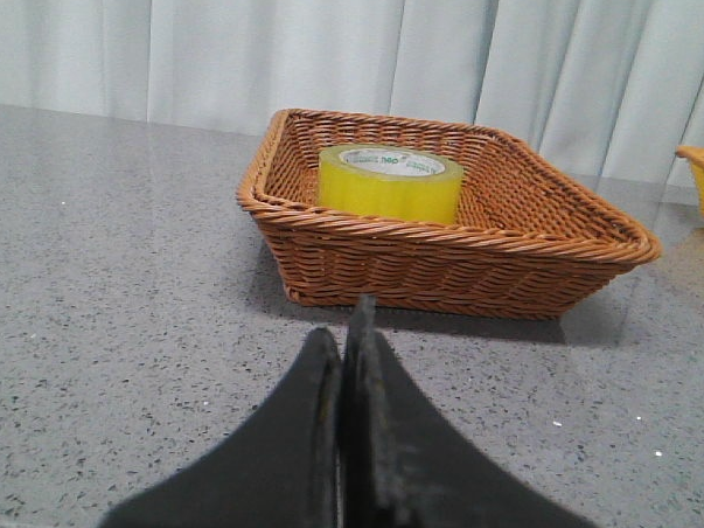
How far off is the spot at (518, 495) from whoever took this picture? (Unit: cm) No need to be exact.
Measured from the camera, the spot at (518, 495) is 7 cm away.

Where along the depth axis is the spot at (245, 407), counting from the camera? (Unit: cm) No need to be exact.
The spot at (245, 407) sits 25 cm from the camera.

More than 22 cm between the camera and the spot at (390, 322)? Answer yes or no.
yes

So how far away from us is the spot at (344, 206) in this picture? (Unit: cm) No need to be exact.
The camera sees the spot at (344, 206) at a depth of 40 cm.

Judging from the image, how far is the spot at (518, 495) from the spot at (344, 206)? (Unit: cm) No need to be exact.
Straight-line distance, the spot at (518, 495) to the spot at (344, 206): 35 cm.

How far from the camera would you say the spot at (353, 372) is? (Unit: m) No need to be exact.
The distance from the camera to the spot at (353, 372) is 0.11 m.

